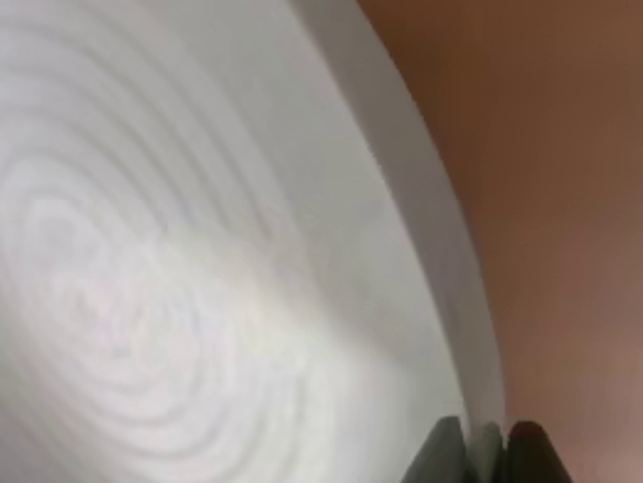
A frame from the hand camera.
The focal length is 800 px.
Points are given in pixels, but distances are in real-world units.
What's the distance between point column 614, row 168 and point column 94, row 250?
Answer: 16.0 cm
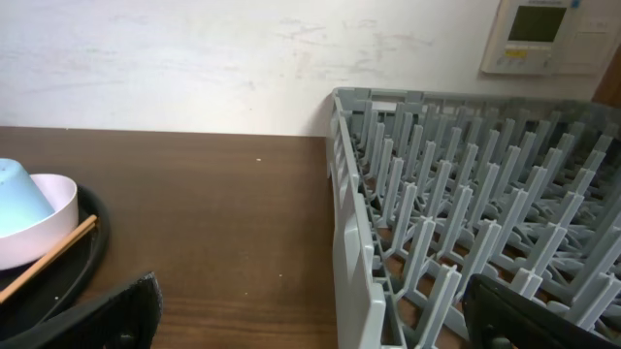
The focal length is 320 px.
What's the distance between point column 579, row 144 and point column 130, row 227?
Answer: 71.2 cm
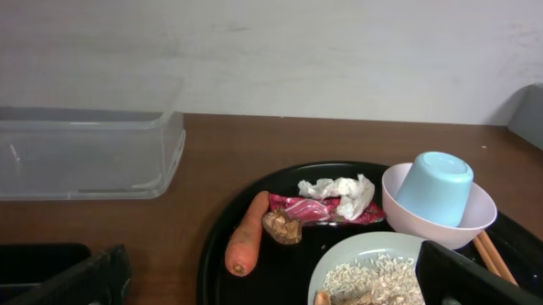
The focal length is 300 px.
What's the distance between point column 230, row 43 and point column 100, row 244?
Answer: 40.3 cm
